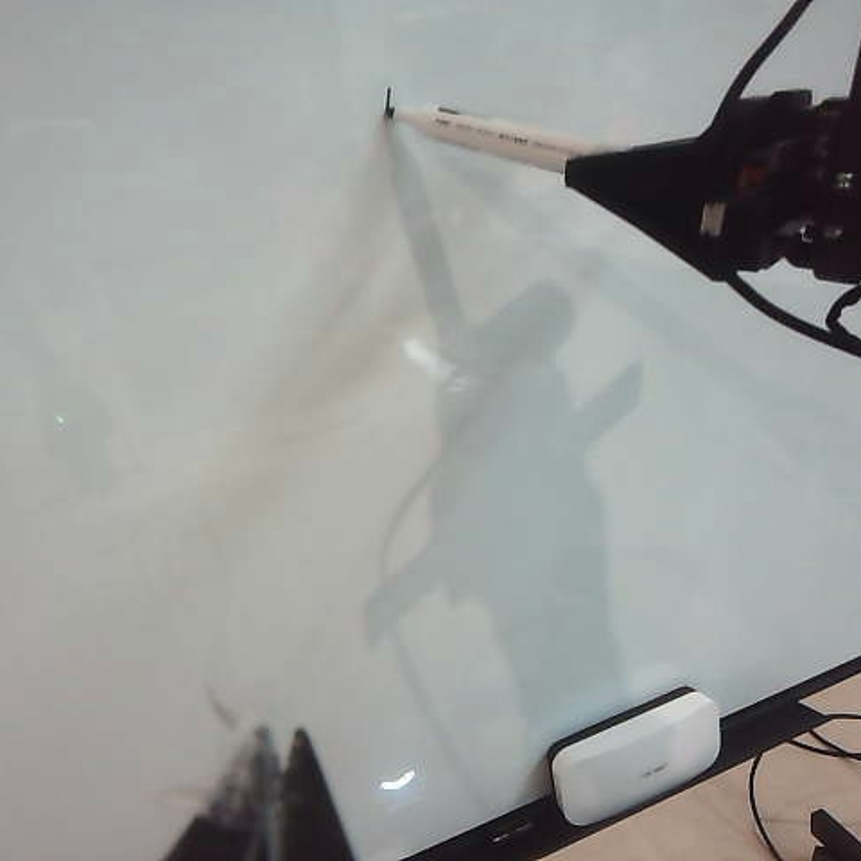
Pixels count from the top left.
the marker pen range from camera - 14.7 inches.
L/R of the marker pen w.r.t. gripper - Right.
Cam view up-or-down from the gripper's centerline for the marker pen - Up.
